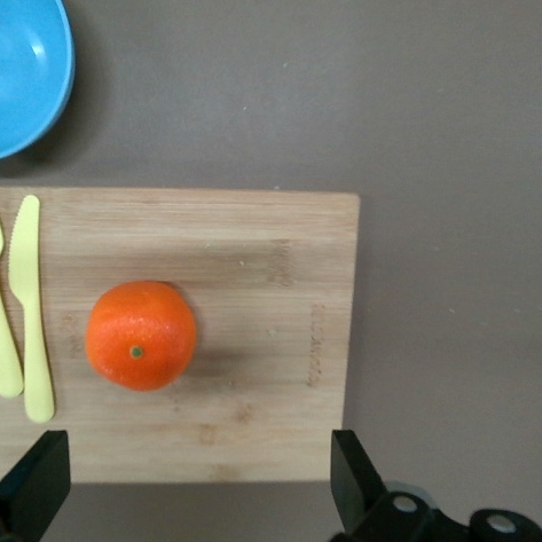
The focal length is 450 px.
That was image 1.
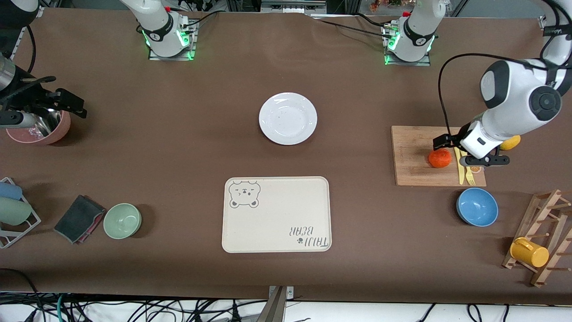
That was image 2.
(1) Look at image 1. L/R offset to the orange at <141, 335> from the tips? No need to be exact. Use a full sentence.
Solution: The sideways correction needed to align the end effector with the orange at <141, 335> is 2 in left.
